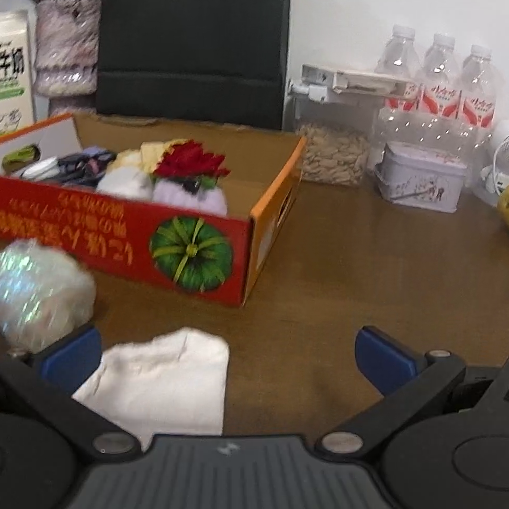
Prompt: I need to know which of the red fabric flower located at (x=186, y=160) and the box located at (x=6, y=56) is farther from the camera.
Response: box

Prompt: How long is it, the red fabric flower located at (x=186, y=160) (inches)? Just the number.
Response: 2.0

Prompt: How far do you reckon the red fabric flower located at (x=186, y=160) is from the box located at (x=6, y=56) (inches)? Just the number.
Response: 14.6

